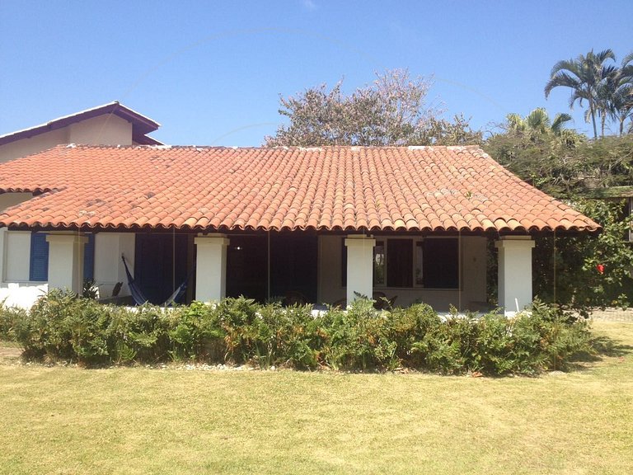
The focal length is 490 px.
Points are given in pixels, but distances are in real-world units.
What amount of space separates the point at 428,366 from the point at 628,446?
334 cm

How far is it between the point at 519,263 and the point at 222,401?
5.70 meters

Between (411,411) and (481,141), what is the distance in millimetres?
20124

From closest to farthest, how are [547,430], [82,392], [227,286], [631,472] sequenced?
1. [631,472]
2. [547,430]
3. [82,392]
4. [227,286]

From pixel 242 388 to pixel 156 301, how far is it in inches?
249

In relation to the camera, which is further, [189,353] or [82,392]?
[189,353]

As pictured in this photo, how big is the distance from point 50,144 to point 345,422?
15564 millimetres

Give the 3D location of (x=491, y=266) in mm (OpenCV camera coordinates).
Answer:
(4760, 795, 13297)

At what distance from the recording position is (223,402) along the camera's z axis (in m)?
6.20

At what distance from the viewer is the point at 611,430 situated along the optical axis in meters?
5.35

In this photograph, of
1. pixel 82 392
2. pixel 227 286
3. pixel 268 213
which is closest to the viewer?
pixel 82 392

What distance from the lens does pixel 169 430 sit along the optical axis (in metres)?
5.21

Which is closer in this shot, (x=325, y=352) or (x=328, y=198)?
(x=325, y=352)

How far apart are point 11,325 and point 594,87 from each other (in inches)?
1102

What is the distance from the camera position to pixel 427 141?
2495cm

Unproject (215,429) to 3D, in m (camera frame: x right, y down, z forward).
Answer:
(-1.09, 2.06, 5.27)

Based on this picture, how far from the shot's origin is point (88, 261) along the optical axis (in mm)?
12500

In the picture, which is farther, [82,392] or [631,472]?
[82,392]

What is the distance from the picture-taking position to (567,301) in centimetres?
984

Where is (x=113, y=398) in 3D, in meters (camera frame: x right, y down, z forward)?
(-2.66, 2.11, 6.40)

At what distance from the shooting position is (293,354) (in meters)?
7.96

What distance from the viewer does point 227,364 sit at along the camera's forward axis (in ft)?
27.1

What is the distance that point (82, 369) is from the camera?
315 inches
